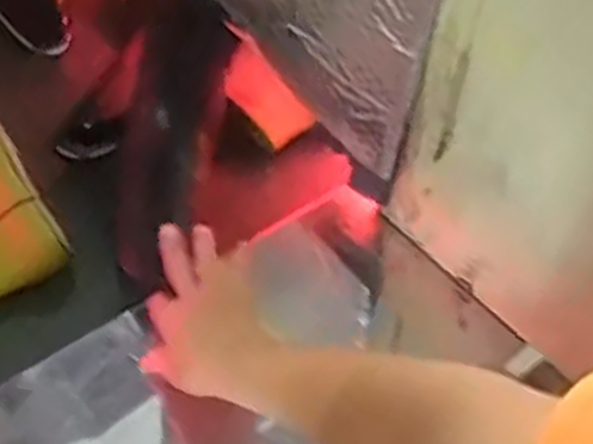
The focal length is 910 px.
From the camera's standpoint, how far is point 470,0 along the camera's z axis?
0.627 meters

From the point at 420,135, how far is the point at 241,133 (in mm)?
287

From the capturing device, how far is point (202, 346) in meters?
0.653

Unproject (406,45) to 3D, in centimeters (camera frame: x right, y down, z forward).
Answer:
(8.3, -13.3, 69.5)

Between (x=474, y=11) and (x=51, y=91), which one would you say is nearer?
(x=474, y=11)

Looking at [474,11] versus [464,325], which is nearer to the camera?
[474,11]

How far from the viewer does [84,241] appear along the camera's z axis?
857mm

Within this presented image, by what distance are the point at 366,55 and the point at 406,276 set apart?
22.4 cm

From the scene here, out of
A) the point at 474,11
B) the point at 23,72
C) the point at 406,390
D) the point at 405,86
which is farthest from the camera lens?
the point at 23,72

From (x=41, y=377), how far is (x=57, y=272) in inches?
4.16

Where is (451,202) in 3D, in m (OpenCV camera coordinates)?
(0.128, -0.016, 0.758)

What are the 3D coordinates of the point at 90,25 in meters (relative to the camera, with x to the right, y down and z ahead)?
(-0.234, -0.222, 1.020)

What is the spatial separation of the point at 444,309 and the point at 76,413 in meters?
0.339

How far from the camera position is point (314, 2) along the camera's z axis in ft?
2.476

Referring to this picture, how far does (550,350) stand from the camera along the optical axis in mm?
742

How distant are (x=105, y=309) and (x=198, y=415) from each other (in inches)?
6.48

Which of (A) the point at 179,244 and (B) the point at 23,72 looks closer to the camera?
(A) the point at 179,244

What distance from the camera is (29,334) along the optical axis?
81.5 centimetres

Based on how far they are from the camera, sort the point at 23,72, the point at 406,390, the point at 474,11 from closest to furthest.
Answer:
the point at 406,390 < the point at 474,11 < the point at 23,72

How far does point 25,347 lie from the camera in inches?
32.01

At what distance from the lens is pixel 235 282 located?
67.7 cm

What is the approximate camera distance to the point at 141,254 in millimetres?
765

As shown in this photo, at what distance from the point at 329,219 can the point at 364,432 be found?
421mm
